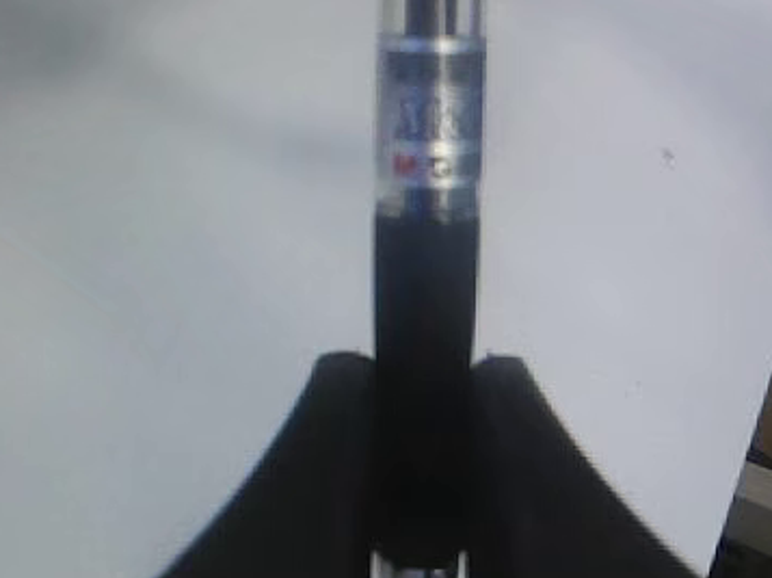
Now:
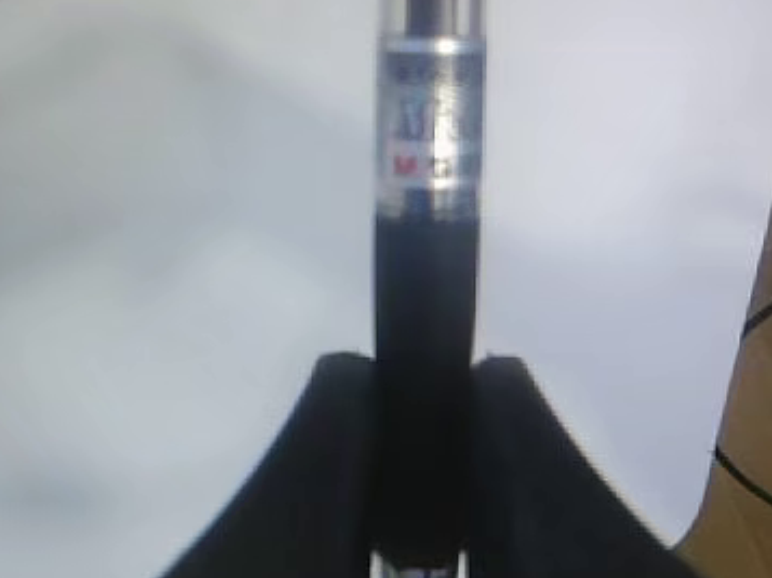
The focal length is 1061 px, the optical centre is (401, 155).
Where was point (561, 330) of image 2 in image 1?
[727, 92]
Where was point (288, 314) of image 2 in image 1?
hidden
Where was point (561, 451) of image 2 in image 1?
on the gripper
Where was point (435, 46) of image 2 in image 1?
moved
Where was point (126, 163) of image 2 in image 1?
out of view
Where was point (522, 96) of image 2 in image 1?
out of view
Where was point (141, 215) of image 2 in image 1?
out of view
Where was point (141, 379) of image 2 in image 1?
[317, 127]
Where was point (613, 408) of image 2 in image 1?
out of view
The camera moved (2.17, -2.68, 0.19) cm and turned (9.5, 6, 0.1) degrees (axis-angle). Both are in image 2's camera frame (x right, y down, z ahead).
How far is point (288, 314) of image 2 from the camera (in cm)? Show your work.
Same point in image 1: hidden, so can't triangulate
Estimated depth: about 42.0 cm
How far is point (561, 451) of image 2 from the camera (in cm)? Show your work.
Same point in image 1: it moves with the camera, so can't triangulate
Estimated depth: about 9.5 cm
